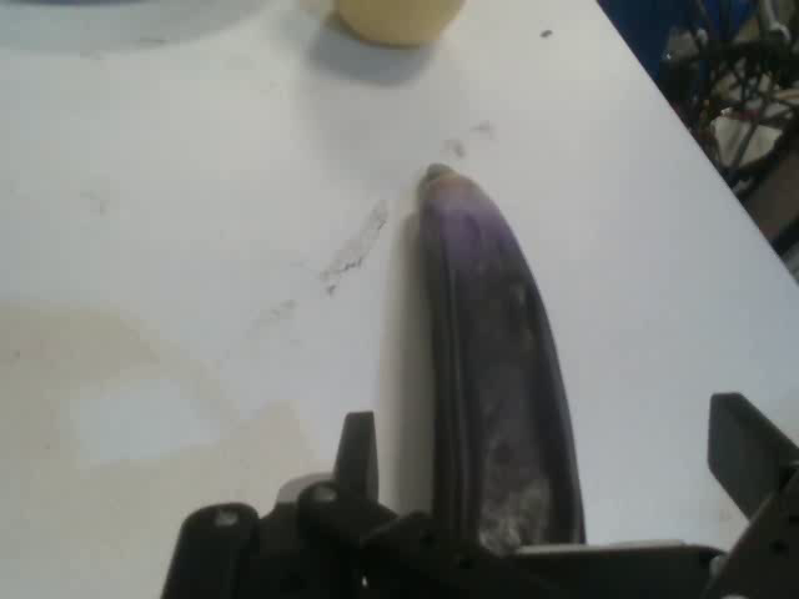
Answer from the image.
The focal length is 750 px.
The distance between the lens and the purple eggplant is 20.4 cm.
